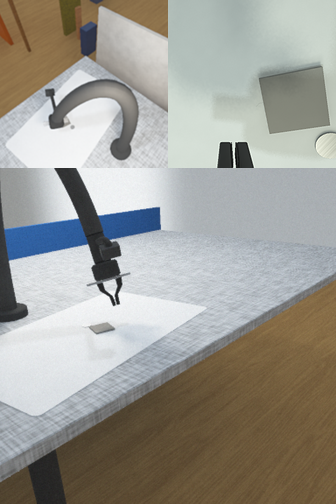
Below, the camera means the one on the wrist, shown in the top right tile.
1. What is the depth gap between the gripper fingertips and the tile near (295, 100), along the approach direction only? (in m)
0.038 metres
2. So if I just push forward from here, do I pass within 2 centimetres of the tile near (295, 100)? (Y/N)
N
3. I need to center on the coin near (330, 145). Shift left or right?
right
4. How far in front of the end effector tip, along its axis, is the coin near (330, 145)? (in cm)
2.6 centimetres
